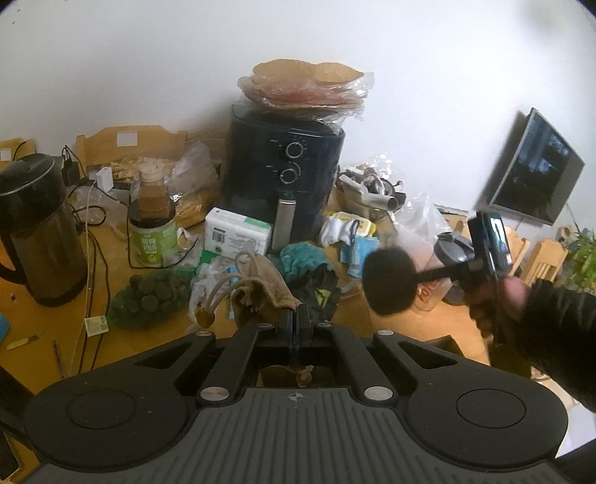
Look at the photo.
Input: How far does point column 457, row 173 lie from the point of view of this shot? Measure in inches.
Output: 41.6 in.
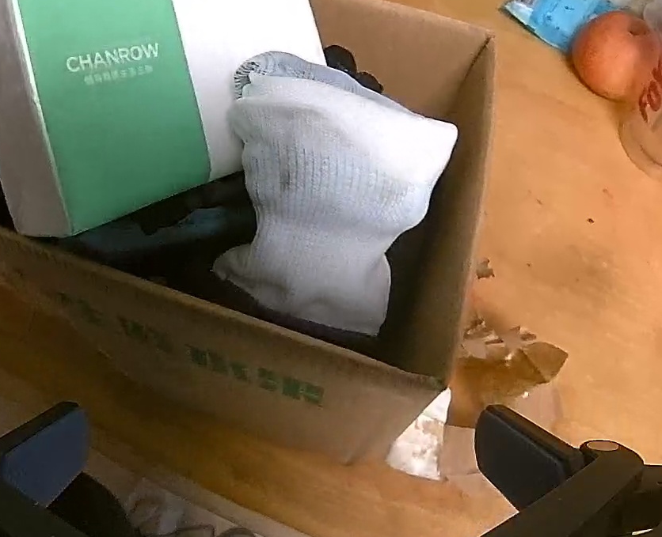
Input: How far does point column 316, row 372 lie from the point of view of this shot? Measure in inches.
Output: 7.2 in.
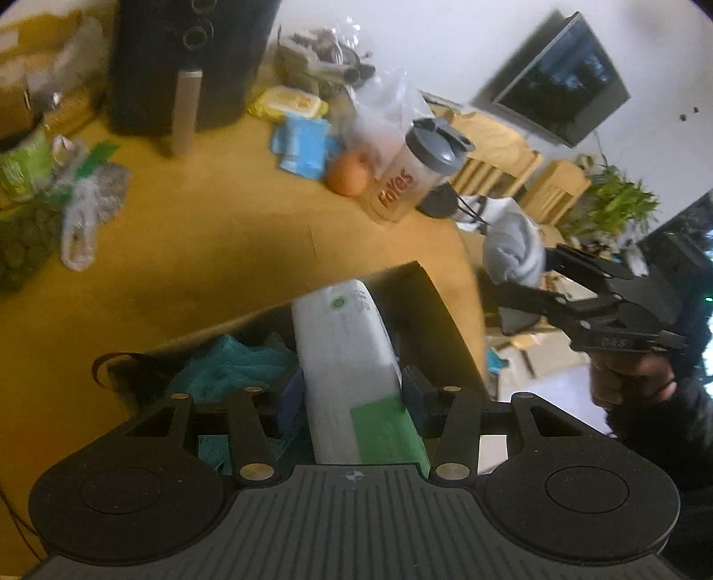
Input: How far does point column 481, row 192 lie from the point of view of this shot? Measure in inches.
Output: 34.5 in.
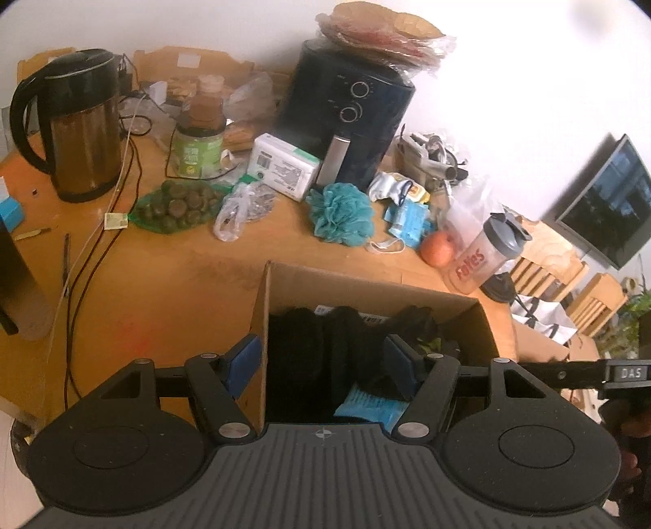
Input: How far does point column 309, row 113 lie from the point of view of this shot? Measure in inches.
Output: 20.5 in.
